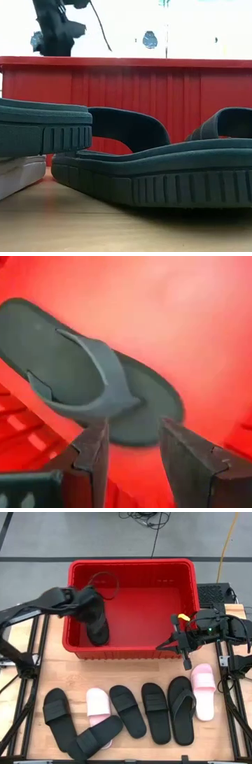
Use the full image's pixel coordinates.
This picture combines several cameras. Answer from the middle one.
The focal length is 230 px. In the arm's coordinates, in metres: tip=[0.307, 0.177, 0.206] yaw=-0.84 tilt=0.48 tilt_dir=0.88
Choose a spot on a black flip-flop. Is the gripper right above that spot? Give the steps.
Black flip-flop: at (80, 371)
Where the gripper would land: (133, 417)
Error right in the picture: about -0.065 m
Error up in the picture: about 0.057 m
Picture right, in the arm's axes = (cos(yaw), sin(yaw)) = (cos(-0.84), sin(-0.84)) = (0.667, -0.745)
Picture up, in the arm's axes = (-sin(yaw), cos(yaw)) = (0.745, 0.667)
Move = error right * picture right + error up * picture up = -0.065 * (0.667, -0.745) + 0.057 * (0.745, 0.667) = (-0.001, 0.086) m
Goal = tip + move = (0.307, 0.177) + (-0.001, 0.086) = (0.306, 0.263) m
Length of the move = sqrt((-0.001)^2 + 0.086^2) = 0.086 m
Lined up (within 0.02 m)? 0.086 >= 0.02, so no
